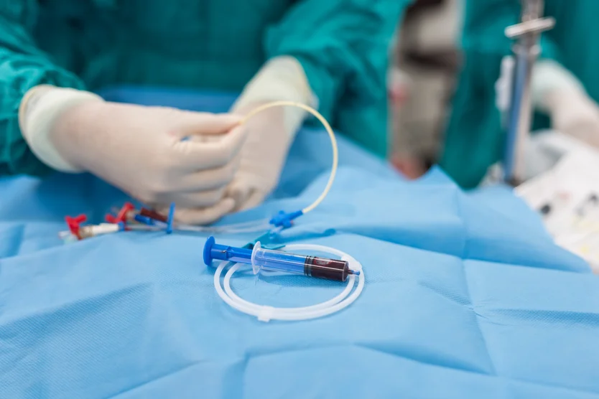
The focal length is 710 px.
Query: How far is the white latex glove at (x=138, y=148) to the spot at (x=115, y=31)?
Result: 22 cm or so.
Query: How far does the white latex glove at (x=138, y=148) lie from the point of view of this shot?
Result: It's roughly 48 cm from the lens.
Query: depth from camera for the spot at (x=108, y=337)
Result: I'd estimate 39 cm.
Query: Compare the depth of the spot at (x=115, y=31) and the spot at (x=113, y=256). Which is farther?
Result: The spot at (x=115, y=31) is further away.
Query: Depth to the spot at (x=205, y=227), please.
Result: About 49 cm.
